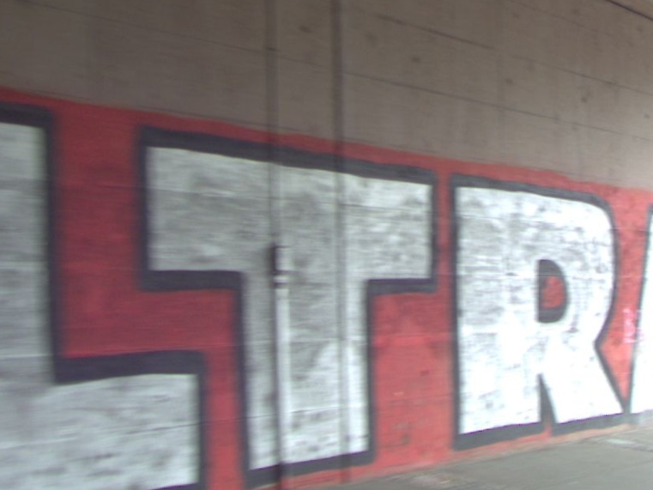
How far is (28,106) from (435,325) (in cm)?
370

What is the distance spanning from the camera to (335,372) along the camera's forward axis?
6.44 meters

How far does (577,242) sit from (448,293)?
2.02 m

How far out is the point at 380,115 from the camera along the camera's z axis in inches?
272

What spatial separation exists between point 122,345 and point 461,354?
3181 mm

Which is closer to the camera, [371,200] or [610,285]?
[371,200]

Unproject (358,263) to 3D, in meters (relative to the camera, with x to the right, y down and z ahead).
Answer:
(0.25, 0.15, 6.66)

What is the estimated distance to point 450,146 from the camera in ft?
24.3

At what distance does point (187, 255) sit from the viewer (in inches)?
224

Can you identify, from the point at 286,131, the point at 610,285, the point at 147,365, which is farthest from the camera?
the point at 610,285

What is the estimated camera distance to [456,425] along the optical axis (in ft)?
23.7

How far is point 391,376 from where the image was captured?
681 centimetres

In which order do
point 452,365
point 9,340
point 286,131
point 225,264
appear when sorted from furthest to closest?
1. point 452,365
2. point 286,131
3. point 225,264
4. point 9,340

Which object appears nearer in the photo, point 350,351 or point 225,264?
point 225,264

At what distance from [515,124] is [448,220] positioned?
130 centimetres

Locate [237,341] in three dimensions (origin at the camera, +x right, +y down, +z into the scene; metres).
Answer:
(-0.61, 0.65, 5.85)

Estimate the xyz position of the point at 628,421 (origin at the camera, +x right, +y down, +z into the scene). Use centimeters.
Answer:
(324, 183, 901)

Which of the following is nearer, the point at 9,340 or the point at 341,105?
the point at 9,340

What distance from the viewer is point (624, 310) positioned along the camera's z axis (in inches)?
356

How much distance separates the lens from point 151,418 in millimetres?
5395

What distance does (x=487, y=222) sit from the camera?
7.70 m

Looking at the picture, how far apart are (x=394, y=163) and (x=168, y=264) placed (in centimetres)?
221

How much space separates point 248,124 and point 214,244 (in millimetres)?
861
